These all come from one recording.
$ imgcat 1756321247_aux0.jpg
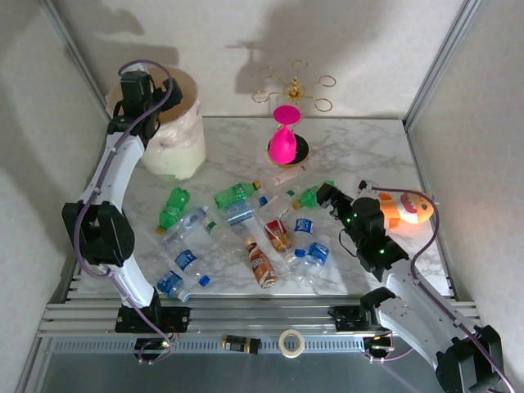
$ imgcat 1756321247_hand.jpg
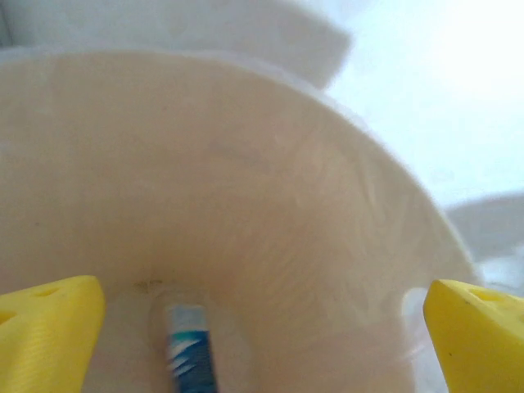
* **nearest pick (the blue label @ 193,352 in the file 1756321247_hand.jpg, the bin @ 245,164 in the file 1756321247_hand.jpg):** the bin
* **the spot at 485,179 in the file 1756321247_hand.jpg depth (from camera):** 30.9 centimeters
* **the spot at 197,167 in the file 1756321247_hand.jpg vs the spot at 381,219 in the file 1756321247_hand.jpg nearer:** the spot at 381,219 in the file 1756321247_hand.jpg
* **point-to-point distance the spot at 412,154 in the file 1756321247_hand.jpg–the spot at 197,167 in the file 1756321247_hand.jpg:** 20.6 centimeters
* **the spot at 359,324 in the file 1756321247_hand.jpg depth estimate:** 21.6 centimeters
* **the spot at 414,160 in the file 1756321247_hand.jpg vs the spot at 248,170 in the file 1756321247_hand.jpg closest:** the spot at 248,170 in the file 1756321247_hand.jpg
